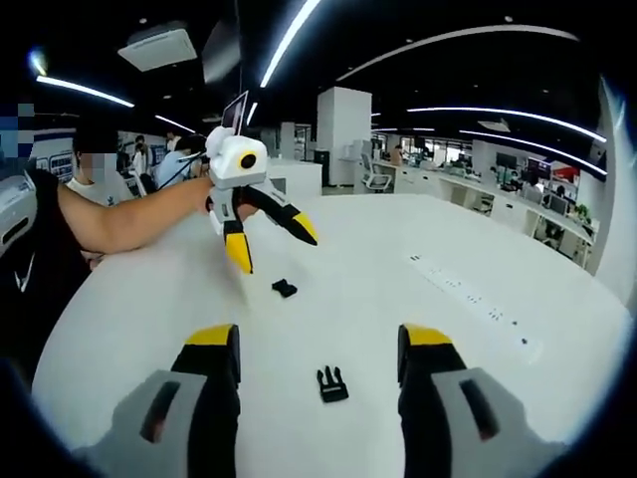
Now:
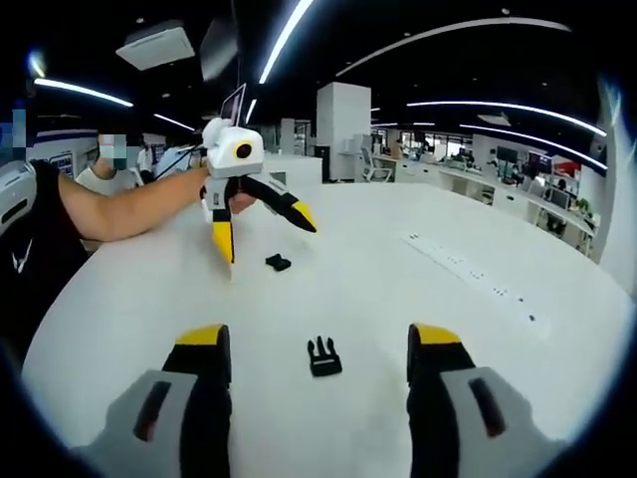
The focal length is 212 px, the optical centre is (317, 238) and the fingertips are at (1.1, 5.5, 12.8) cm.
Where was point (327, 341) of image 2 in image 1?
[335, 370]
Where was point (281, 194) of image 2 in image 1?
[282, 206]
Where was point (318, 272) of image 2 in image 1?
[321, 294]
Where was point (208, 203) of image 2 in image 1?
[217, 215]
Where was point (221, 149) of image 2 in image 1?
[226, 160]
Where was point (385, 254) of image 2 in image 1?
[386, 277]
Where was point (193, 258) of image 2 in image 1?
[197, 270]
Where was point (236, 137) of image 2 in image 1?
[240, 147]
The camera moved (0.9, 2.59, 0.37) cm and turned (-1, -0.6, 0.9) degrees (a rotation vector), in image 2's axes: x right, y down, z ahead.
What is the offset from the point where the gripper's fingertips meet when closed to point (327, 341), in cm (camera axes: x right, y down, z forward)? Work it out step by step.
Match in image 1: (335, 370)
Lens distortion: too large to triangulate
Estimated depth ≈ 14.4 cm
Right of the camera ≈ 0.8 cm
Down from the camera ≈ 7.6 cm
From the fingertips = (right, down, depth) − fingertips = (0.8, 7.6, 14.4) − (1.1, 5.5, 12.8) = (-0.3, 2.1, 1.6) cm
Is that point where the fingertips would close? no
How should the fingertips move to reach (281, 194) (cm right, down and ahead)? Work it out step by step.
Match in image 1: (282, 206)
Lens distortion: small
With the camera's turn undone = (282, 206) rotated by (1, 0.6, -0.9) degrees = (284, 203)
Parallax in y = 203 − 194 = 9 px, too small to triangulate
Estimated depth ≈ 28.2 cm
Right of the camera ≈ -4.9 cm
Down from the camera ≈ -6.0 cm
From the fingertips = (right, down, depth) − fingertips = (-4.9, -6.0, 28.2) − (1.1, 5.5, 12.8) = (-6.0, -11.5, 15.4) cm
Is that point where the fingertips would close? no
